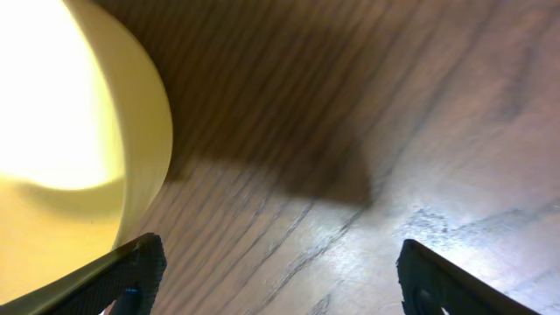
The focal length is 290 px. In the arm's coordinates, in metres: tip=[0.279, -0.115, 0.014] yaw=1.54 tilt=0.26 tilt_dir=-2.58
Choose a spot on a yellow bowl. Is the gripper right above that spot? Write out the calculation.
Yellow bowl: at (86, 117)
Going straight down, the gripper lands at: (286, 223)
Gap right in the image ≈ -0.085 m
Gap up in the image ≈ 0.044 m
Image right, in the arm's axes = (cos(yaw), sin(yaw)) = (cos(1.54), sin(1.54)) = (0.031, 1.000)
Image up, in the arm's axes = (-sin(yaw), cos(yaw)) = (-1.000, 0.031)
Move = gap right × image right + gap up × image up = -0.085 × (0.031, 1.000) + 0.044 × (-1.000, 0.031) = (-0.047, -0.084) m
Goal = tip + move = (0.279, -0.115) + (-0.047, -0.084) = (0.232, -0.199) m
Distance to move = √((-0.047)² + (-0.084)²) = 0.096 m
Lined up (within 0.02 m)? 0.096 ≥ 0.02, so no
